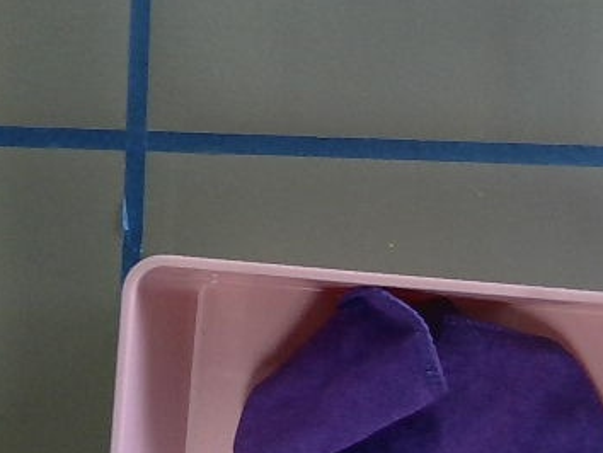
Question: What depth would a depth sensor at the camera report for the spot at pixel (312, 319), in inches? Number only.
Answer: 14.9

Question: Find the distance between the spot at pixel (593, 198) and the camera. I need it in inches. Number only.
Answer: 15.2

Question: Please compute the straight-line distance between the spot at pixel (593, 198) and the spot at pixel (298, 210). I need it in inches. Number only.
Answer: 5.7

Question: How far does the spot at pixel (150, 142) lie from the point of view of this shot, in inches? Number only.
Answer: 15.5

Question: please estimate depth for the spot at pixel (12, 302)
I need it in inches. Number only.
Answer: 15.5

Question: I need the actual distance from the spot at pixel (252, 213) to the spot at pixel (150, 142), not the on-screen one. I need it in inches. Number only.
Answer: 2.4

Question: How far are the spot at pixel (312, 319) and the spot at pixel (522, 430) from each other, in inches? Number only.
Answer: 4.3

